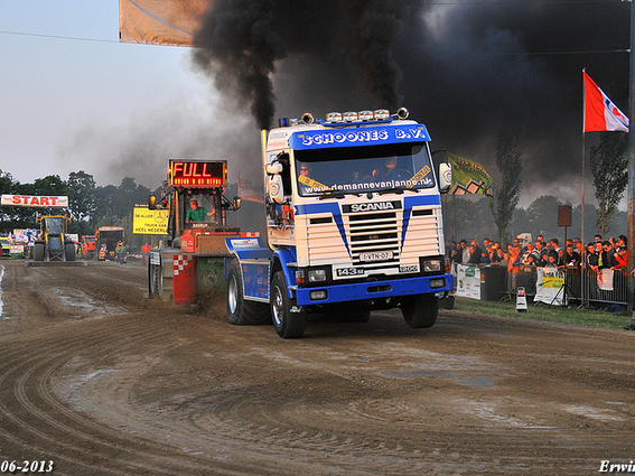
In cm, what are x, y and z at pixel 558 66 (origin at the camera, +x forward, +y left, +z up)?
(3126, -1072, 763)

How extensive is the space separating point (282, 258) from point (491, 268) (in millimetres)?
9584

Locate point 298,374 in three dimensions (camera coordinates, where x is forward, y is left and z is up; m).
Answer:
(8.30, 0.22, -1.60)

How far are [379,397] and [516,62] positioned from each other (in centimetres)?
2722

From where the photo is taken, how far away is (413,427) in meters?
5.83

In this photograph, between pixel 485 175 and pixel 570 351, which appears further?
pixel 485 175

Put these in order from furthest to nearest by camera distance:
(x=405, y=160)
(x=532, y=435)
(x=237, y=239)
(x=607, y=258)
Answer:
(x=607, y=258), (x=237, y=239), (x=405, y=160), (x=532, y=435)

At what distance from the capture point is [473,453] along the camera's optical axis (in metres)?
5.09

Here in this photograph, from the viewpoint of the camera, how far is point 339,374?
27.2 feet

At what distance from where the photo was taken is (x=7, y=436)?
583 centimetres

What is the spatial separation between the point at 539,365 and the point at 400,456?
13.9 ft

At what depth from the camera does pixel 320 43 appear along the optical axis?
25.1m

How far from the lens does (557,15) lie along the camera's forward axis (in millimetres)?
30999

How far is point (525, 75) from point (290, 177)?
23.4 meters

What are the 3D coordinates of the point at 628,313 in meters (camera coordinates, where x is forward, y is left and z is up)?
(15.43, -6.85, -1.65)

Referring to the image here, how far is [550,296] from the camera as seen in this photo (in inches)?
693

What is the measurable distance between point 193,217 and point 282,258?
6687 millimetres

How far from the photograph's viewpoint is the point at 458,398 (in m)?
6.89

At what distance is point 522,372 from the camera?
8.25m

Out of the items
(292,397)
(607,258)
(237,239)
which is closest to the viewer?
(292,397)

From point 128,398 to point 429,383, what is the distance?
3163 millimetres

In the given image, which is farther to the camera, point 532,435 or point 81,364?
point 81,364

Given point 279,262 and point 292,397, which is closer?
point 292,397
